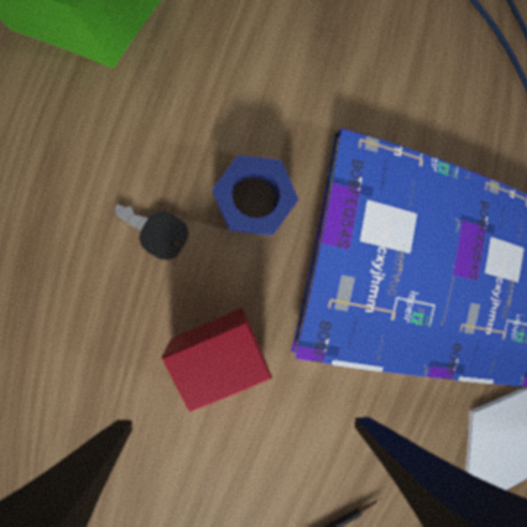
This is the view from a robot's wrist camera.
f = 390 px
Question: How far from the tips of my gripper is the key (millimeters)?
Answer: 118 mm in a straight line.

Question: How far from the tips of my gripper is the nut (millimeters)?
Answer: 124 mm in a straight line.

Question: How far from the tips of my gripper is the block seen at x=215, y=360 (millimeters)?
Answer: 48 mm in a straight line.

Question: How far from the tips of my gripper is the book (millimeters)?
Answer: 141 mm in a straight line.

Question: How far from the tips of my gripper is the tile seen at x=513, y=434 (millimeters)?
Answer: 241 mm in a straight line.

Question: How far from the tips of my gripper is the spot at pixel x=41, y=226 (millimeters)?
Answer: 163 mm in a straight line.

Question: How far do I need to slide sideways to line up with the spot at pixel x=412, y=6 (millimeters)?
Answer: That's 124 mm right.

